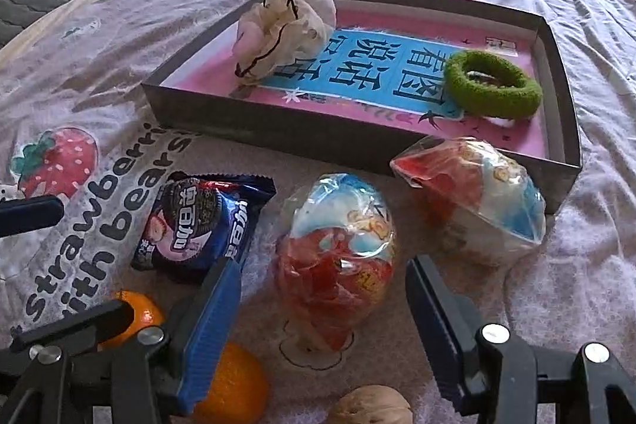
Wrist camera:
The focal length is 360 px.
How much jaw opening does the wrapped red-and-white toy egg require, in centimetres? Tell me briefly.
Something like 5 cm.
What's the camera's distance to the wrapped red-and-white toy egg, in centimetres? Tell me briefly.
About 12 cm from the camera.
